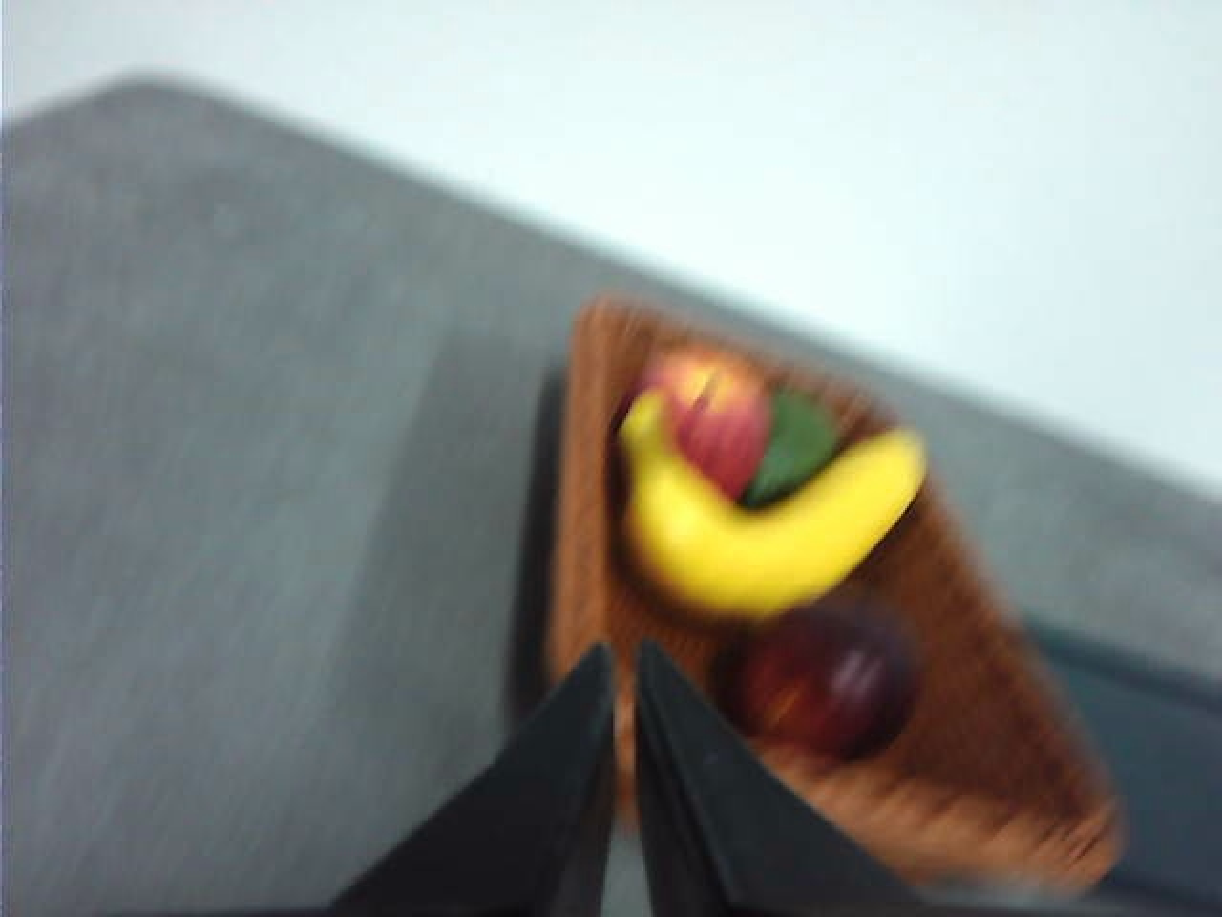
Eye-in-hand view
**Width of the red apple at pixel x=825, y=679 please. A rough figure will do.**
approx. 6 centimetres

